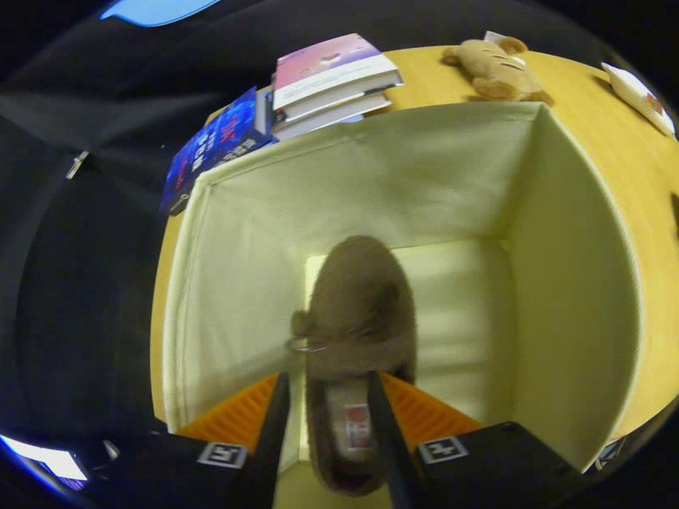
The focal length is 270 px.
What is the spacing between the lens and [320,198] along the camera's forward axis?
6.85 inches

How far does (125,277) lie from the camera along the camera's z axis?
0.59 metres

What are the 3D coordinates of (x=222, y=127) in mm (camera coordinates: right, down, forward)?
(-185, -241, 365)

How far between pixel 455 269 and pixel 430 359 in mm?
95

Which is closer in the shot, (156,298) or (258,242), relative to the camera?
(258,242)

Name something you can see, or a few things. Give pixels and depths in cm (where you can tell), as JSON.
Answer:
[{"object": "yellow wooden table", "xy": [628, 161]}, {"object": "open cream fabric storage box", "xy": [372, 178], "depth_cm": 15.5}, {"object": "blue book", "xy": [219, 144], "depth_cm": 34.0}, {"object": "brown fuzzy slipper", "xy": [358, 301]}, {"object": "tan plush toy", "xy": [495, 65]}]

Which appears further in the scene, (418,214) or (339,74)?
(339,74)

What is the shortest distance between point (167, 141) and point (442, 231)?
2.743ft

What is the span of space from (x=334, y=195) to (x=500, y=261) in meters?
0.16

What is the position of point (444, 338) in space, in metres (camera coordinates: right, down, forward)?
(0.092, 0.083, 0.214)

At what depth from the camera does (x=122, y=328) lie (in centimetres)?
55.6

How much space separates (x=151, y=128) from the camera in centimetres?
57.4

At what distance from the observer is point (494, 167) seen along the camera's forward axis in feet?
0.45

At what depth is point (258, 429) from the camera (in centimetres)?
7.9

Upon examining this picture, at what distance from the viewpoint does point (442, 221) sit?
205 millimetres

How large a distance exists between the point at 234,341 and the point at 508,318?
221 mm

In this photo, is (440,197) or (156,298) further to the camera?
(156,298)

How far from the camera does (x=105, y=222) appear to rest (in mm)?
559
